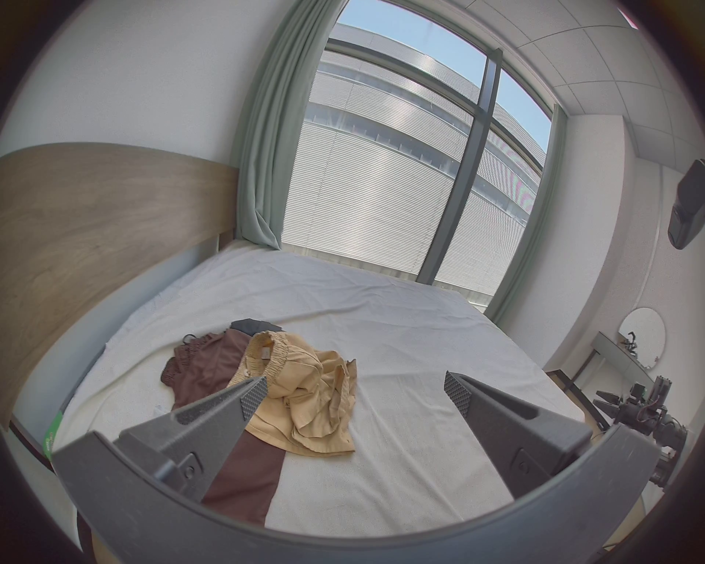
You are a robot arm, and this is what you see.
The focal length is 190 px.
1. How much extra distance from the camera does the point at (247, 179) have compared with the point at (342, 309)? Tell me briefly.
The point at (247, 179) is 141 millimeters farther back.
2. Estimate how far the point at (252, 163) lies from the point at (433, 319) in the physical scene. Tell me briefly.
Straight line: 1382 millimeters.
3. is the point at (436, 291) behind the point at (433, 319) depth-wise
Yes
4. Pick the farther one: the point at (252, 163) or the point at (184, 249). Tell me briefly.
Farther: the point at (252, 163)
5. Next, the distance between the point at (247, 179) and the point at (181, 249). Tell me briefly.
It comes to 584 millimeters.
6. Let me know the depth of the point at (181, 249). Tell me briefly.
About 634 millimeters from the camera.
